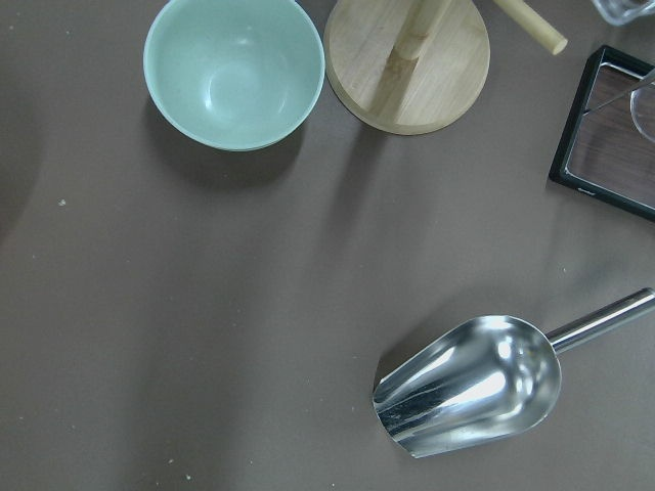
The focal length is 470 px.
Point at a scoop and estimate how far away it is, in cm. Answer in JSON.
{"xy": [470, 384], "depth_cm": 38.6}
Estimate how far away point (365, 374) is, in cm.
40.1
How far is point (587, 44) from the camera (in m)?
0.443
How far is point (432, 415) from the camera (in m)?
0.388
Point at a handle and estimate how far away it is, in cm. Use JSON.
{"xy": [602, 318], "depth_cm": 37.1}
